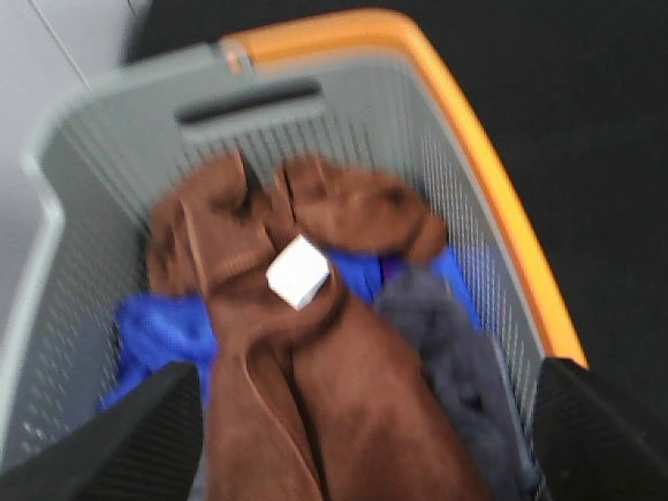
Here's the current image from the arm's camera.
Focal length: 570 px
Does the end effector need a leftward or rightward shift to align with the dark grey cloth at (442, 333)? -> It's right for the dark grey cloth at (442, 333).
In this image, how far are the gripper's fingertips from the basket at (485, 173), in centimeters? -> roughly 18.5 cm
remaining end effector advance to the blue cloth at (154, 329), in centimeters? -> Still 23.7 cm.
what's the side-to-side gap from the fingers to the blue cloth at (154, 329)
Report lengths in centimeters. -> Probably 13.7 cm to the left.
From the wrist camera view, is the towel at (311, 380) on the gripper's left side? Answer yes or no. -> Yes
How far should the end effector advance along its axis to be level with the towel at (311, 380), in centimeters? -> 18.3 cm or so.
